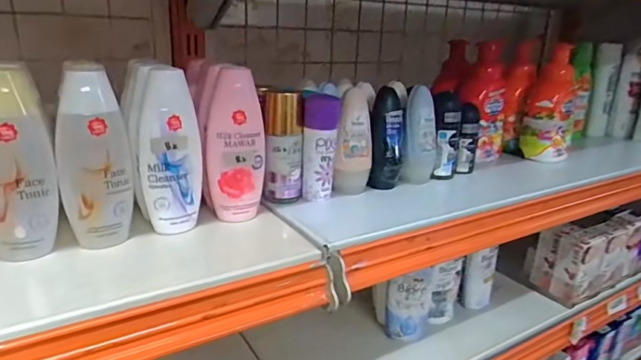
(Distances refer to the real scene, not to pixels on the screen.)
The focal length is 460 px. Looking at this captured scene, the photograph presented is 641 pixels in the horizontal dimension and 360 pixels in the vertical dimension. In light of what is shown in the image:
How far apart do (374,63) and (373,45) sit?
0.032 m

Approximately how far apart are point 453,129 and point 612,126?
501 mm

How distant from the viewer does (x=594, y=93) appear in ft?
2.796

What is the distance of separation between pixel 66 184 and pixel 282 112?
19.5 cm

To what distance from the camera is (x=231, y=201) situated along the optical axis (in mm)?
408

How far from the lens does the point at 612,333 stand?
824 millimetres

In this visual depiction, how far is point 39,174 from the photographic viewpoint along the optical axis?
1.060ft

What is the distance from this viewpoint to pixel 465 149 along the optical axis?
0.574 metres

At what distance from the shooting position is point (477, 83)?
0.641 m

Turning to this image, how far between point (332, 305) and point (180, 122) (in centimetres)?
18.9

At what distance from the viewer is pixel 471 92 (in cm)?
64.5

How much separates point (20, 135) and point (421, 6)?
69.5 cm

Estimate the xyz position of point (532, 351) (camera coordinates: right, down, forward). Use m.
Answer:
(0.285, 0.231, 0.614)

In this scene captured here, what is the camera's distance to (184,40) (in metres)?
0.591

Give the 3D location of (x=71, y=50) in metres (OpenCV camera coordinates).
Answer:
(-0.305, -0.159, 0.558)

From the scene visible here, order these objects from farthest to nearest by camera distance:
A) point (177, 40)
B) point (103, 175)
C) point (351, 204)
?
point (177, 40)
point (351, 204)
point (103, 175)

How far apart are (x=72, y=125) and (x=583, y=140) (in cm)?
90.1

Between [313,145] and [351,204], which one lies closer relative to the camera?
[313,145]

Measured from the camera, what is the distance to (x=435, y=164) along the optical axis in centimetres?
54.7

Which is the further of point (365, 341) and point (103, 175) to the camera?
point (365, 341)

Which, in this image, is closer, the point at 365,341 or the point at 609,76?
the point at 365,341

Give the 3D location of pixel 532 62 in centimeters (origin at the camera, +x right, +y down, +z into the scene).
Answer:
(31.0, -17.3, 66.6)

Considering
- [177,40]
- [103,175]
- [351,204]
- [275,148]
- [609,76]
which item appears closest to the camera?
[103,175]
